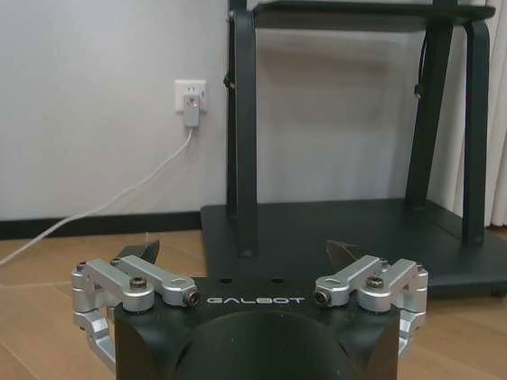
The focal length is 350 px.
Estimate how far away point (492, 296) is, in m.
0.752
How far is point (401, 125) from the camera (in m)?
1.075
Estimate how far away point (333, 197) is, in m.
1.105
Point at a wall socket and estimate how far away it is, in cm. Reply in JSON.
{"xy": [183, 86], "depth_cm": 94.0}
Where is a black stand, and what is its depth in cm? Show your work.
Pixel: (265, 240)
Opposite edges: (228, 120), (486, 120)
Span in the image = 486 - 228 = 258 px
True span: about 57.5 cm
Distance = focal length * true span / span in the image = 350 * 57.5 / 258 = 78.0 cm
